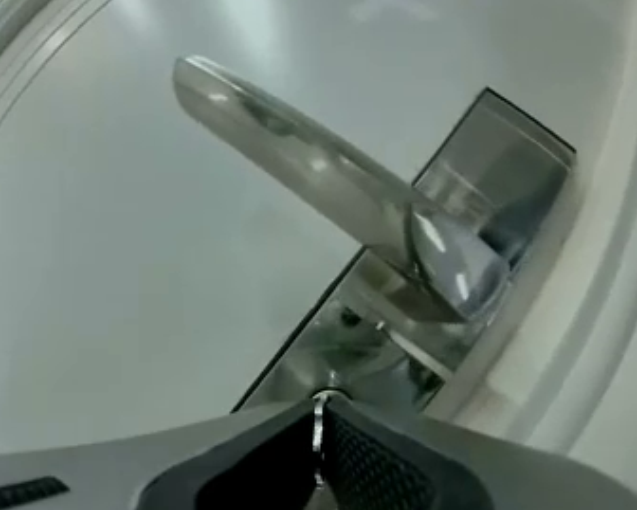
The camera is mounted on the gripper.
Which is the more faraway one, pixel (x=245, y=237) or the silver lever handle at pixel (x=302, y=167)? pixel (x=245, y=237)
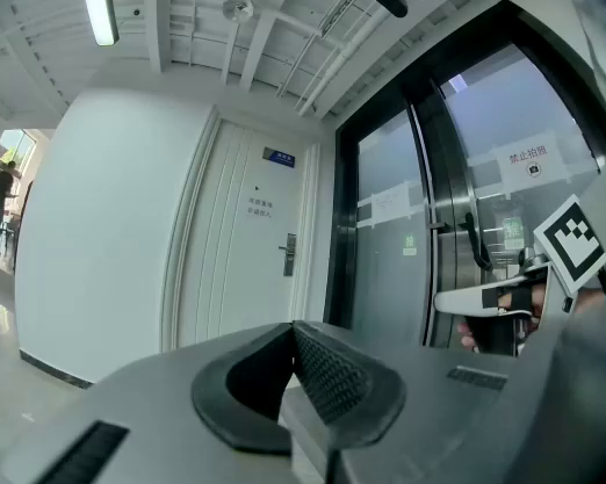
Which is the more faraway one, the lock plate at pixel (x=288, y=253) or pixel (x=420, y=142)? the lock plate at pixel (x=288, y=253)
